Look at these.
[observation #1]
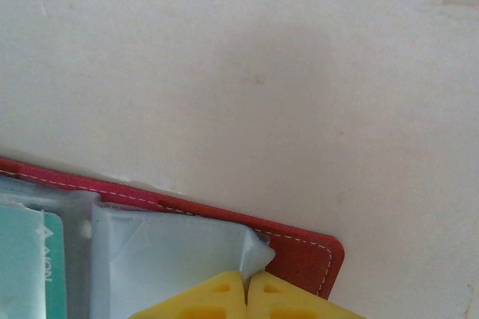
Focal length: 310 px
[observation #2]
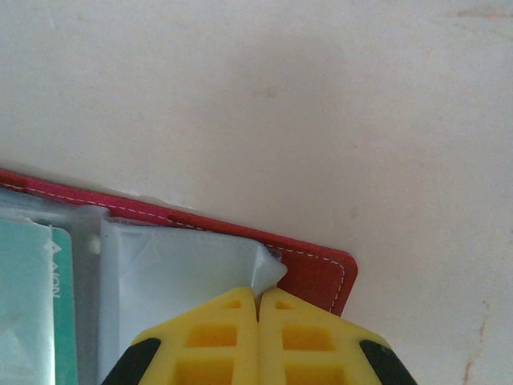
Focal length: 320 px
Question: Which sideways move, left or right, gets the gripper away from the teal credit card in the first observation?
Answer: Right

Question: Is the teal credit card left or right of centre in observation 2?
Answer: Left

